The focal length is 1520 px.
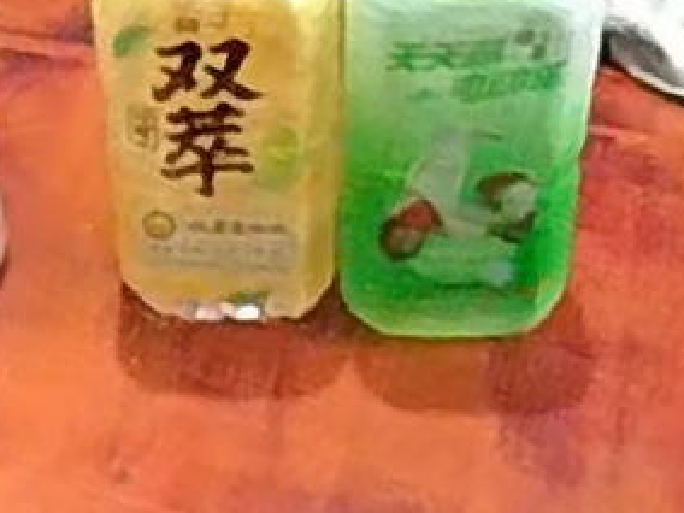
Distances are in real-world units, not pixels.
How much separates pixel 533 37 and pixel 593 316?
0.502ft

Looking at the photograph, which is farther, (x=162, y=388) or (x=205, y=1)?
(x=162, y=388)

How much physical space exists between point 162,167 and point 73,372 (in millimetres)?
94

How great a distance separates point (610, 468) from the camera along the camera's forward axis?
573 mm

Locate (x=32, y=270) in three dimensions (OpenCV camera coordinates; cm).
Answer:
(-13.2, 0.6, 64.2)

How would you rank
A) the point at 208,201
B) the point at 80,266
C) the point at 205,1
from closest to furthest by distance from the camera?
the point at 205,1, the point at 208,201, the point at 80,266

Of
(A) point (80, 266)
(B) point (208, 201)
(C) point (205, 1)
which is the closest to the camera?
(C) point (205, 1)

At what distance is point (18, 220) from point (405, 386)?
0.195 metres

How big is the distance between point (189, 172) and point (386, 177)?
0.074 meters

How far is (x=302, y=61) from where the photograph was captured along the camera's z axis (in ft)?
1.759

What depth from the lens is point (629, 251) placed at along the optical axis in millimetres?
655

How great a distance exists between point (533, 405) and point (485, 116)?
0.400 ft

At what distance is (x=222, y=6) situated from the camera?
0.515m

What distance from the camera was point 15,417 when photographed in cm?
58.1

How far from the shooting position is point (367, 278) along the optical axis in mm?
592

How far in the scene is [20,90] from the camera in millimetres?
747

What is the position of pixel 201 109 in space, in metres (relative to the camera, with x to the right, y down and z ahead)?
(-0.051, -0.053, 0.546)

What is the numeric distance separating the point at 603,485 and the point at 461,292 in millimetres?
87

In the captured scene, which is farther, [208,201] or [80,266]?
[80,266]

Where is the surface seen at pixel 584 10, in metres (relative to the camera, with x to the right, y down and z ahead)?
(0.081, -0.083, 0.521)

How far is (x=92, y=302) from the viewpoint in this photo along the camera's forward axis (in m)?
0.627

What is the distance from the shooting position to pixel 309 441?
580mm
